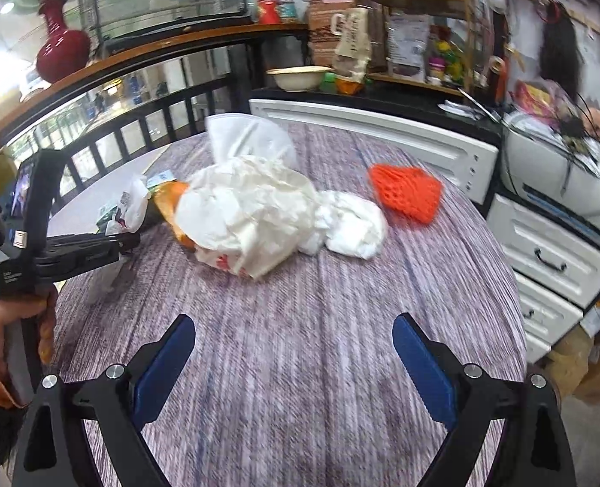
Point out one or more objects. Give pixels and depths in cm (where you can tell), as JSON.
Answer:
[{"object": "paper bag", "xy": [246, 217], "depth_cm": 18.3}, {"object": "white tissue wad", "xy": [350, 226], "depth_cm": 24.3}, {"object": "orange foam net", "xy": [405, 192]}, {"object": "printer", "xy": [568, 187]}, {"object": "striped tablecloth", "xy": [294, 398], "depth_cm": 15.3}, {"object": "red vase", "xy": [62, 50]}]

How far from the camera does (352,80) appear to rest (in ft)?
1.94

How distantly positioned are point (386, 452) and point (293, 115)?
2.665 ft

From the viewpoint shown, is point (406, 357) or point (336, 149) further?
point (336, 149)

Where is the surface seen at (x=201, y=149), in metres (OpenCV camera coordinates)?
(-0.202, -0.193, 0.492)

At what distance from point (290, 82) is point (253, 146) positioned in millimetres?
567

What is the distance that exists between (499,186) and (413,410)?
0.56m

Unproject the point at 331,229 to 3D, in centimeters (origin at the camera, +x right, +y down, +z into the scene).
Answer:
(2.9, -1.2, 24.3)

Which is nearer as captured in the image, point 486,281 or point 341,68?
point 486,281

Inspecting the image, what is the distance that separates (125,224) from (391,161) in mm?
371

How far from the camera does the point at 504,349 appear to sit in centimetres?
15.1

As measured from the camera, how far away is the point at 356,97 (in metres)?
0.59

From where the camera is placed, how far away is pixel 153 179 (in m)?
0.30

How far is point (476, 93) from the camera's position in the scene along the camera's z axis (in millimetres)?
584

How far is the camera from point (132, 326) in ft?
0.65

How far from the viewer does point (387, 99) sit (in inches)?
22.29

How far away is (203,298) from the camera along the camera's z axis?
0.22m

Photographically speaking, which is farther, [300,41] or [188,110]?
[188,110]
